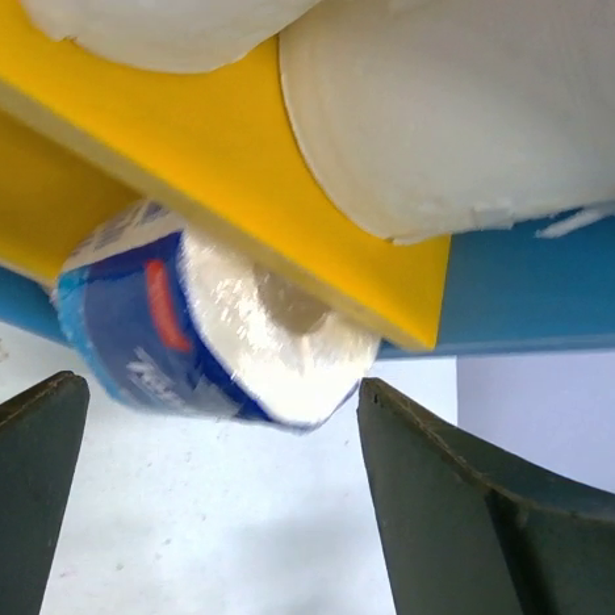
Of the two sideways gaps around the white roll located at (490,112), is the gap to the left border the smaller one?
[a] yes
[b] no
[b] no
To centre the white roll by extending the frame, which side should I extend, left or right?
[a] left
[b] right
[b] right
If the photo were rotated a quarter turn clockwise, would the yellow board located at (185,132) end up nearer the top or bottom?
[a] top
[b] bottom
[a] top
